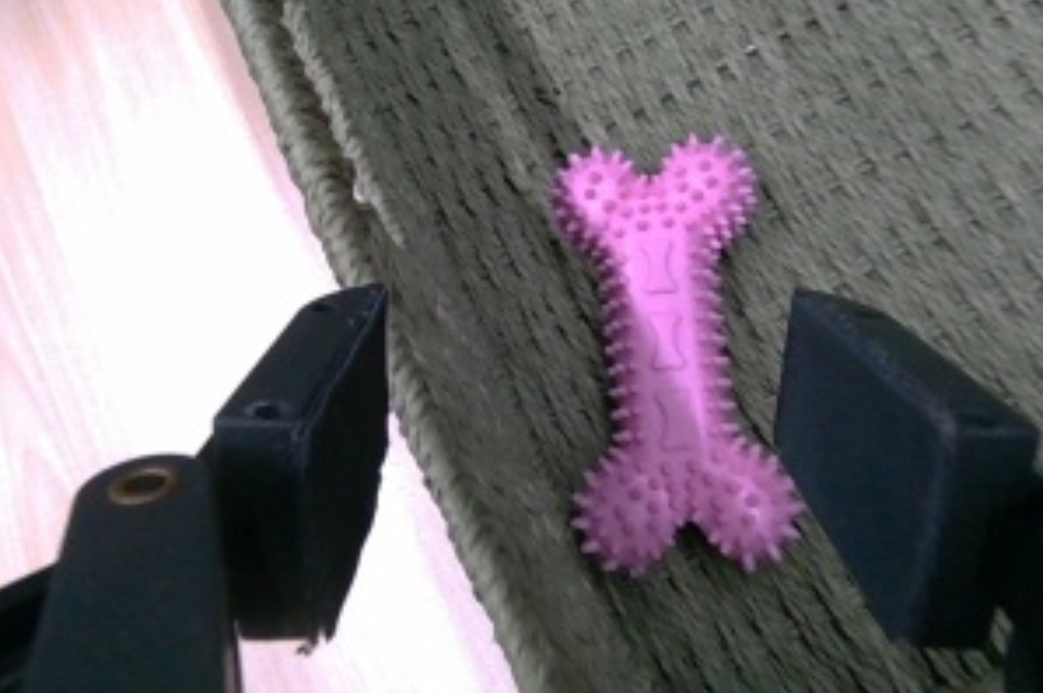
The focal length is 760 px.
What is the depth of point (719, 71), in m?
0.243
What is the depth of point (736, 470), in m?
0.192
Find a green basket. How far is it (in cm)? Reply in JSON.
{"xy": [992, 75], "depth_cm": 22.5}
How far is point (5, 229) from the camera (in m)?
0.290
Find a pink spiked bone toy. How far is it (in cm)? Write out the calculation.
Position in the image: (670, 351)
Endpoints: (665, 161), (689, 524)
Size in pixels = √((689 − 665)² + (524 − 161)²) = 364 px
True size ≈ 9.7 cm
Distance = focal length × true size / size in pixels = 760 × 9.7 / 364 = 20.3 cm
